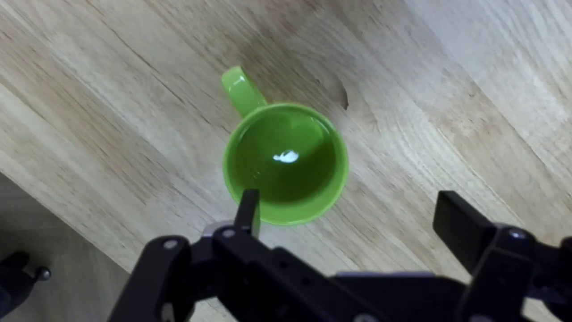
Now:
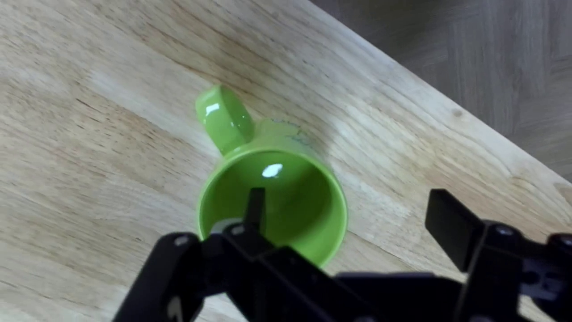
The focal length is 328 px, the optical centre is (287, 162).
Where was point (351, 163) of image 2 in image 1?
[533, 53]
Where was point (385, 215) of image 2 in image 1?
[545, 115]
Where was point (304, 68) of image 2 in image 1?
out of view
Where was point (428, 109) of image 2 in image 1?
out of view
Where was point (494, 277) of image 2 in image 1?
on the gripper
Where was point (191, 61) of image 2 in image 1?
out of view
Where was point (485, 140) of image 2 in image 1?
out of view
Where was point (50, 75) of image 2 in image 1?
out of view
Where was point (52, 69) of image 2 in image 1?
out of view
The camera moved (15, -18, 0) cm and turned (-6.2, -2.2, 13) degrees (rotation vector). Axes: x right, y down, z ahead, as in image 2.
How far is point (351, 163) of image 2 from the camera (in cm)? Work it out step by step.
Same point in image 1: (533, 53)
Lens distortion: small
Without the rotation = (533, 53) rotated by (6.2, 2.2, -13) degrees = (529, -52)
Parallax in y = -52 − 163 = -215 px
Pixels from centre = -52 − 162 = -214 px
Depth = (focal length × move down − pixels from centre × move ahead) / parallax = (328 × (-18) − (-214) × 0) / (-215) = (-5904 − 0) / (-215) = -5904 / (-215) = 27.5 cm
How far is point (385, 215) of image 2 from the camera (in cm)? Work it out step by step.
Same point in image 1: (545, 115)
Lens distortion: small
Without the rotation = (545, 115) rotated by (6.2, 2.2, -13) degrees = (552, 14)
Parallax in y = 14 − 215 = -201 px
Pixels from centre = 14 − 162 = -148 px
Depth = (focal length × move down − pixels from centre × move ahead) / parallax = (328 × (-18) − (-148) × 0) / (-201) = (-5904 − 0) / (-201) = -5904 / (-201) = 29.4 cm
